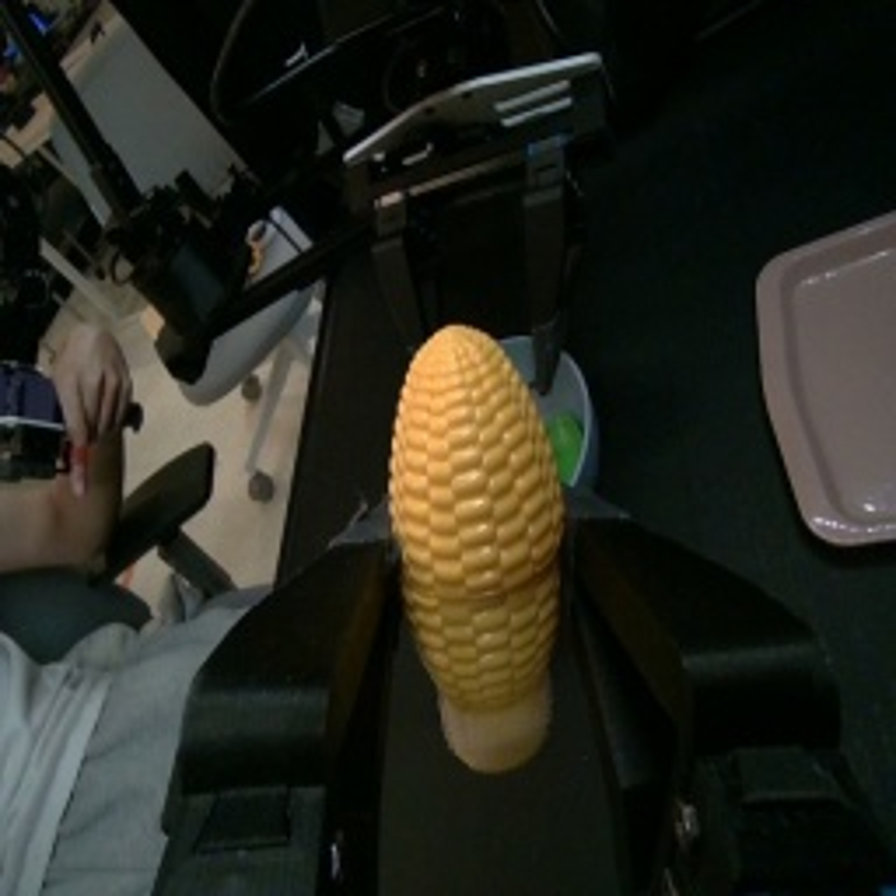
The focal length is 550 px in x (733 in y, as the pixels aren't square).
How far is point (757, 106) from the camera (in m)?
0.443
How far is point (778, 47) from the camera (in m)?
0.463
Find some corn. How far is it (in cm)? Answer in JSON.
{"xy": [477, 526], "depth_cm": 10.7}
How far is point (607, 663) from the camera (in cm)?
11.4
